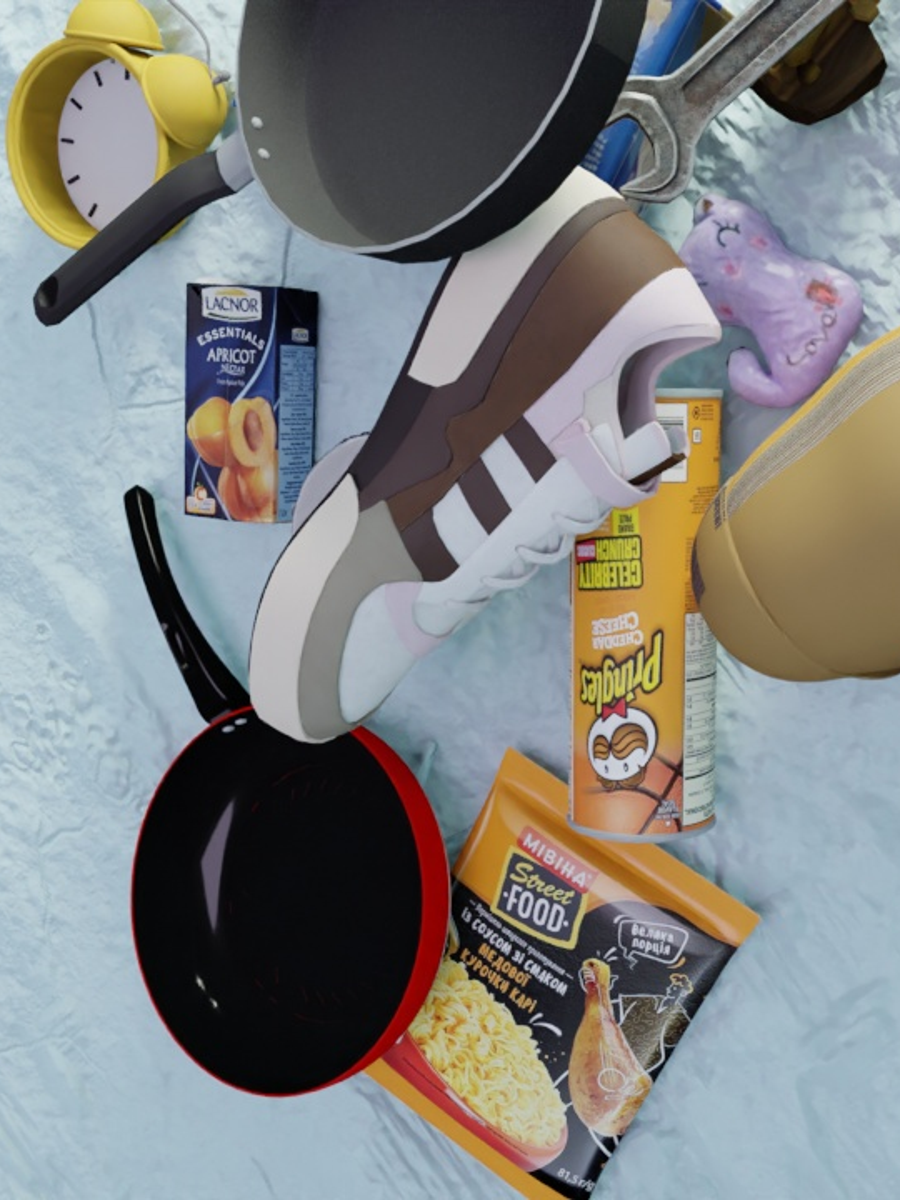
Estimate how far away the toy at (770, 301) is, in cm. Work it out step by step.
Opposite edges: (679, 249), (838, 361)
True span ≈ 9.3 cm
Apparent span = √((838 - 679)² + (361 - 249)²) = 194 px
Focal length ≈ 1530 px
Distance from the camera = focal length × true span / apparent span = 1530 × 9.3 / 194 = 73.3 cm
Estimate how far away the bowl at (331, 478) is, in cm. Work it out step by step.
Opposite edges: (318, 461), (449, 632)
True span ≈ 11.3 cm
Apparent span = √((449 - 318)² + (632 - 461)²) = 215 px
Distance from the camera = focal length × true span / apparent span = 1530 × 11.3 / 215 = 80.4 cm
